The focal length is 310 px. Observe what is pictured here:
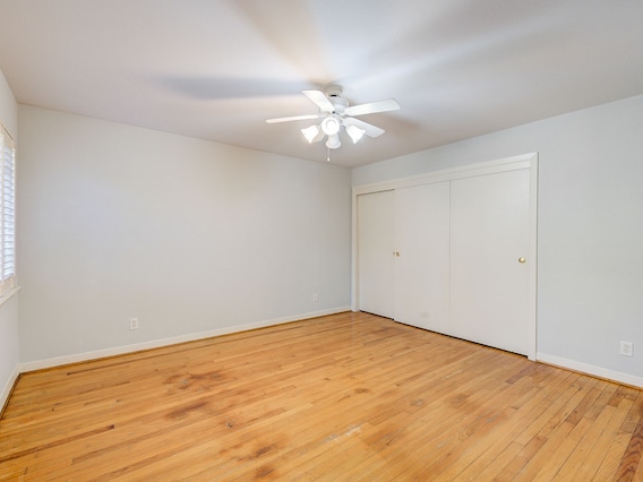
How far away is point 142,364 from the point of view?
2.94 metres

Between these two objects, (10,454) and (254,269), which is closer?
(10,454)

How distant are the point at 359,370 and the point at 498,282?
75.0 inches

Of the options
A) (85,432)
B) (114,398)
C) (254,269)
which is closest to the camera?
(85,432)

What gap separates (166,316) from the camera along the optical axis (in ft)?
11.3

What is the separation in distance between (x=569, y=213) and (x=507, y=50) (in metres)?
1.83

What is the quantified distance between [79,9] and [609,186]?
13.3ft

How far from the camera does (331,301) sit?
5.02 m

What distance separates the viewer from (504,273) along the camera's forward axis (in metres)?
3.46

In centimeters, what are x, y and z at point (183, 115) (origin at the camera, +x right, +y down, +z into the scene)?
(-135, -122, 297)

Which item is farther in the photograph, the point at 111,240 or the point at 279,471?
the point at 111,240

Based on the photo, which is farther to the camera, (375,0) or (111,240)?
(111,240)

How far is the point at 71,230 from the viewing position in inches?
115

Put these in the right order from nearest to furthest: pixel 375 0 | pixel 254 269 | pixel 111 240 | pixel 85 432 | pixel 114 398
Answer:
pixel 375 0
pixel 85 432
pixel 114 398
pixel 111 240
pixel 254 269

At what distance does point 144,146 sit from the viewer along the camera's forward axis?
3.30 m

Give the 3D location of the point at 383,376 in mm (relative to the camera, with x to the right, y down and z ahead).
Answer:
(552, 1222, 2790)

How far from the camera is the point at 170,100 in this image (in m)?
2.63

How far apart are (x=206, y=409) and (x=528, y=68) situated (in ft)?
10.9

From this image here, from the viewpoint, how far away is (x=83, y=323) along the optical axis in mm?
2979

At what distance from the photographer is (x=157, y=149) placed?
338cm

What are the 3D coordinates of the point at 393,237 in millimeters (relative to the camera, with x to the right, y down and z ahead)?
(1079, -60, 4676)

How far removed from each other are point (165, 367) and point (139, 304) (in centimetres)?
80

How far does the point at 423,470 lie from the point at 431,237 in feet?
9.65
